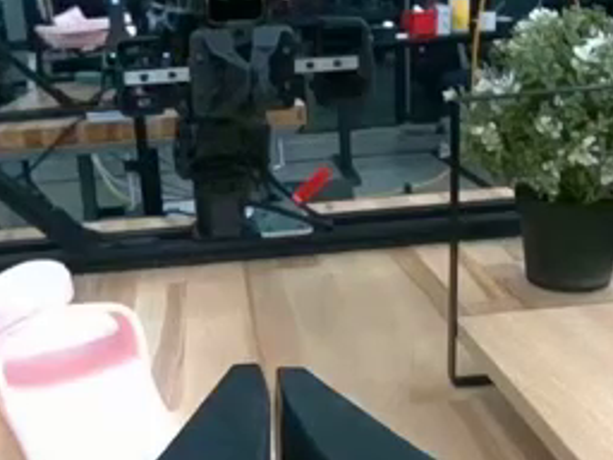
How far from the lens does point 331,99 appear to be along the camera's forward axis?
59.6cm

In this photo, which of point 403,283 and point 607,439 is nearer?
point 607,439

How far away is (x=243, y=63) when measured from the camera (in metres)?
0.564

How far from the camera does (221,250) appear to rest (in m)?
0.754

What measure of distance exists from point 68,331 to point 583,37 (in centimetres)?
41.8

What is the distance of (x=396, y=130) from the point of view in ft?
16.386

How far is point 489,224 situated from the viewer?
0.795 meters

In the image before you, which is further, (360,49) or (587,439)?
(360,49)

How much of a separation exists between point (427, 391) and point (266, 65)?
254 millimetres

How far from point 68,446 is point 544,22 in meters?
0.459

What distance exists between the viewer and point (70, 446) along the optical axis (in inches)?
16.31

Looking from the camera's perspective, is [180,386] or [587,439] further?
[180,386]

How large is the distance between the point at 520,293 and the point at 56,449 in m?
0.397

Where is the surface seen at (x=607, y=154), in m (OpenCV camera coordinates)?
(0.202, -0.051, 0.562)

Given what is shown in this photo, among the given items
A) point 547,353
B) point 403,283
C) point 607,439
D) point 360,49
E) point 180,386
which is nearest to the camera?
point 607,439

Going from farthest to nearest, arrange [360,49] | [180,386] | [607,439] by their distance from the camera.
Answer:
[360,49]
[180,386]
[607,439]

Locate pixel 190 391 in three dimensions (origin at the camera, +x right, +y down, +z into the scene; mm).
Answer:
(-78, 108, 511)

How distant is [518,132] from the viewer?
0.596 metres

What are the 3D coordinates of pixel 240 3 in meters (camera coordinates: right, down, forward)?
(-0.051, -0.169, 0.590)

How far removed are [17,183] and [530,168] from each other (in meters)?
0.451

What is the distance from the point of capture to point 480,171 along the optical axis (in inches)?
25.28

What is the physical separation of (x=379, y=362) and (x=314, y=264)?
0.207 m

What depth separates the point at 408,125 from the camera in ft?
16.363
